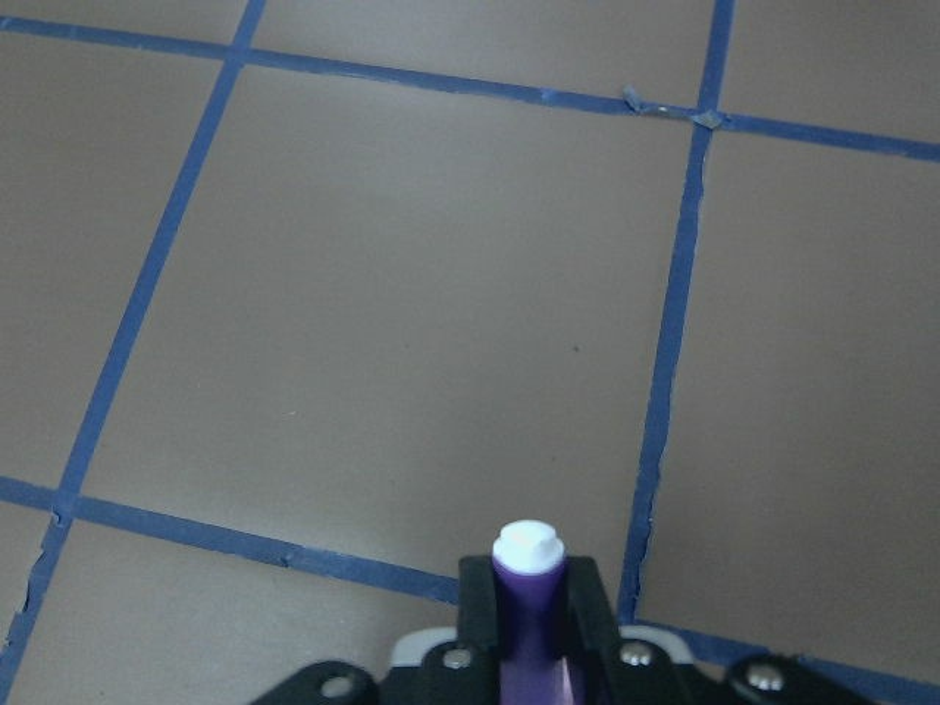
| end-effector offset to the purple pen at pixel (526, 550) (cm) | left 0.1; up 1.8; back 1.3 |
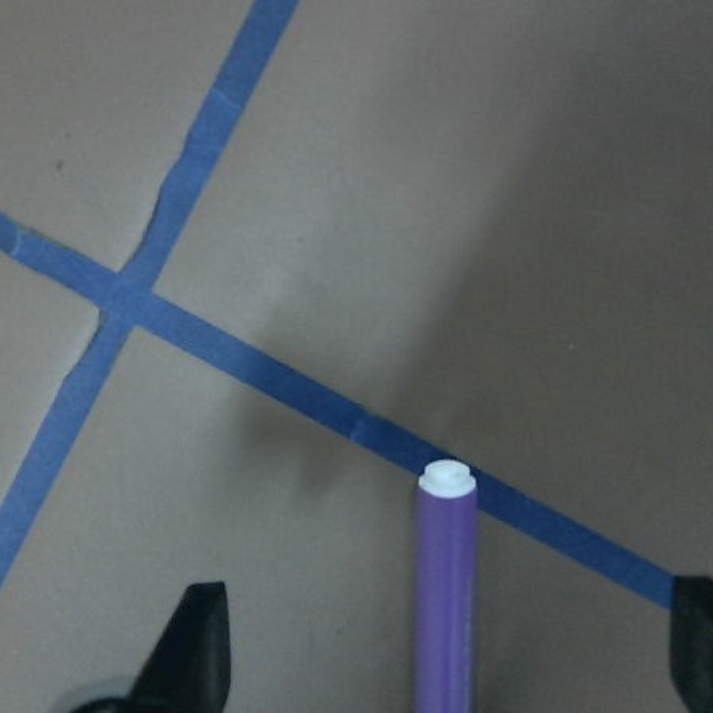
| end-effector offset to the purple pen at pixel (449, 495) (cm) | right 0.3; up 1.1; forward 3.4 |
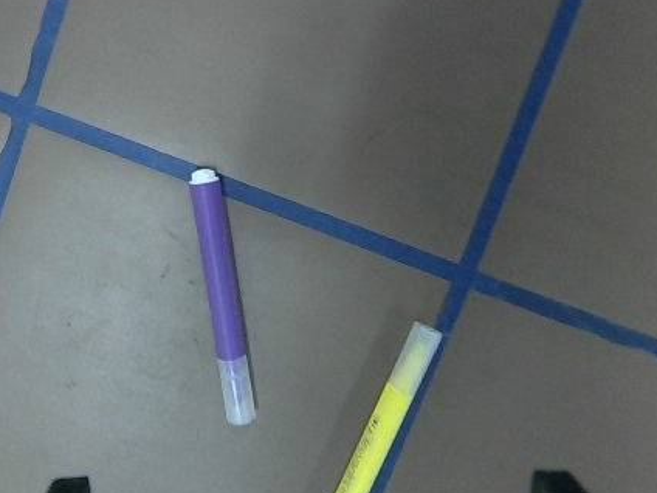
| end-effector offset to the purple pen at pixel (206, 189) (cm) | left 3.6; up 5.6; forward 20.8 |
